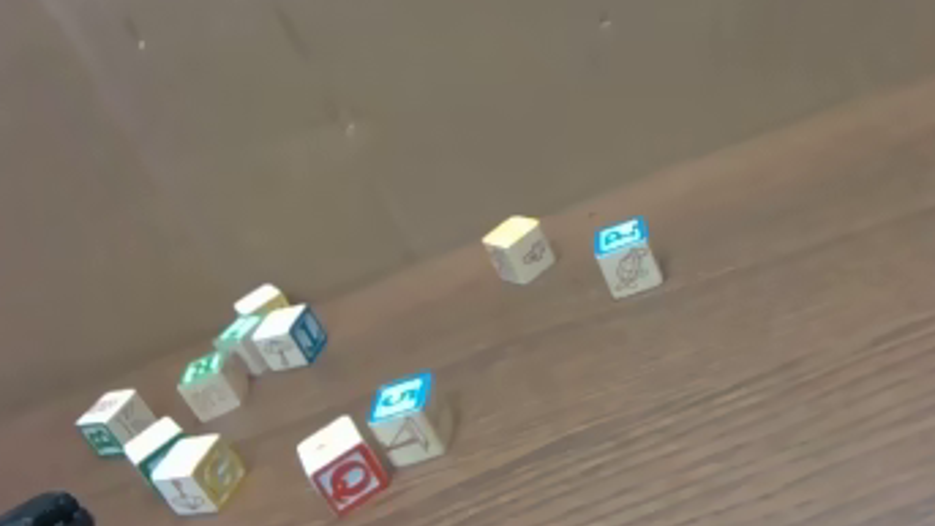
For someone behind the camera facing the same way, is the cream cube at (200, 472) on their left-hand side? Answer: Yes.
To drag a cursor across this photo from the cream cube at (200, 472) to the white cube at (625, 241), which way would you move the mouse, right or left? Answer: Right.
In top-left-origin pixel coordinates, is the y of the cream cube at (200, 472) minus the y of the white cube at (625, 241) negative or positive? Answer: Positive.
